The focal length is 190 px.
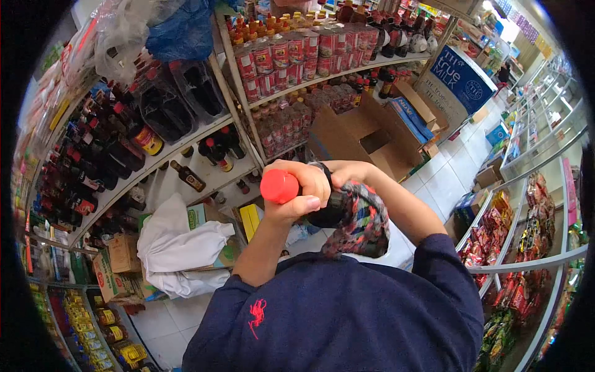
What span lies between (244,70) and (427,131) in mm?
849

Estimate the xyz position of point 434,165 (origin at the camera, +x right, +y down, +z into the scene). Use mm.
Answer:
(1184, -201, 1418)

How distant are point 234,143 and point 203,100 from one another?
38.1 centimetres

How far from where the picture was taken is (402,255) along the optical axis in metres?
0.344

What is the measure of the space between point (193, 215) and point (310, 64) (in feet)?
2.202

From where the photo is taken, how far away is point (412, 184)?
1.399 metres

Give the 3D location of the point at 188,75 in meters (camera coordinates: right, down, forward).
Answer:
(-0.301, -0.294, 0.366)

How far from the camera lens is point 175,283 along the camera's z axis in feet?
1.668

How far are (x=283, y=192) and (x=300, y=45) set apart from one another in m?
0.496

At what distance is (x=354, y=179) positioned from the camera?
0.258 metres

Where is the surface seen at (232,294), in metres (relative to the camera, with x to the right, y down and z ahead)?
(-0.113, 0.170, 0.256)

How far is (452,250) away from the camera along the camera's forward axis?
9.55 inches

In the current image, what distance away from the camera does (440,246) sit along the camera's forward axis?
0.253 meters

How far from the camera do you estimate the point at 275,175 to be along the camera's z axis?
0.547 feet

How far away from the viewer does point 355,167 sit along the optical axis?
0.255 meters

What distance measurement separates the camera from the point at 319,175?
20.0 cm

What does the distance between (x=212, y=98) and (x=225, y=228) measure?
1.507 feet
